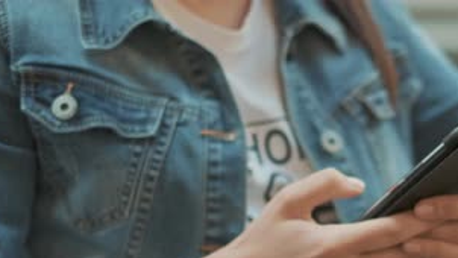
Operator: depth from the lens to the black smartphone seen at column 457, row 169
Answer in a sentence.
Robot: The black smartphone seen at column 457, row 169 is at a depth of 1.26 m.
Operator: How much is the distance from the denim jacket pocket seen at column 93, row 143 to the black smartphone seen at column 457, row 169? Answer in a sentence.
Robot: From the denim jacket pocket seen at column 93, row 143 to the black smartphone seen at column 457, row 169 it is 0.27 m.
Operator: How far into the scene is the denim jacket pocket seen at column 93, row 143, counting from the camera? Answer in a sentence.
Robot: The image puts the denim jacket pocket seen at column 93, row 143 at a depth of 1.37 m.
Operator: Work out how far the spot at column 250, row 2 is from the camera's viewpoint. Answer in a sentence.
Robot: The distance from the camera to the spot at column 250, row 2 is 1.49 m.
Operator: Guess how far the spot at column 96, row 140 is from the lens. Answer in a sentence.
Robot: In camera coordinates, the spot at column 96, row 140 has a depth of 1.37 m.
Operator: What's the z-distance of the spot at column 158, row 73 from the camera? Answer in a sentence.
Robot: In this image, the depth of the spot at column 158, row 73 is roughly 1.40 m.
